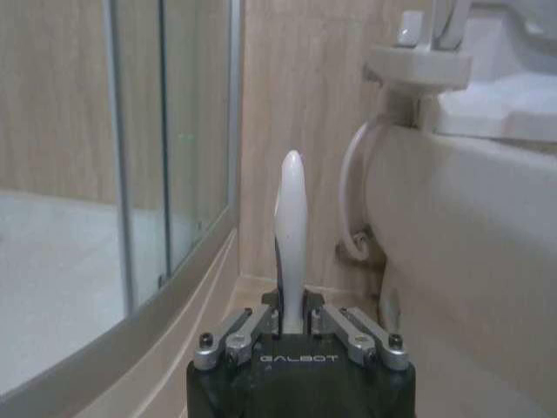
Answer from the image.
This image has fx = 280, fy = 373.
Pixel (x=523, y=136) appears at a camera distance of 16.8 in.
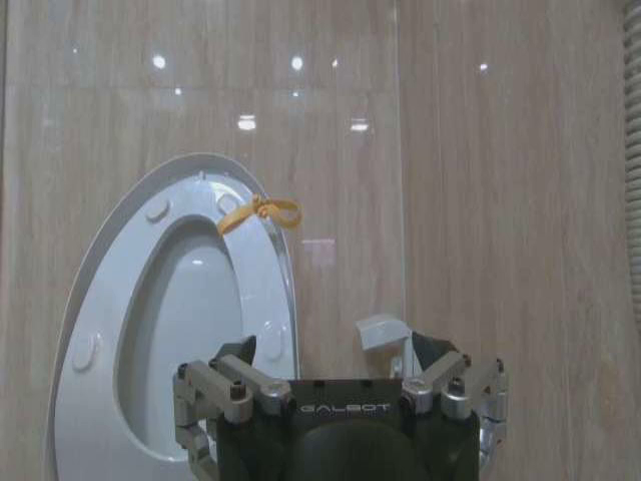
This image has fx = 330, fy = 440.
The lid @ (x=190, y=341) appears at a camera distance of 22.5 in.
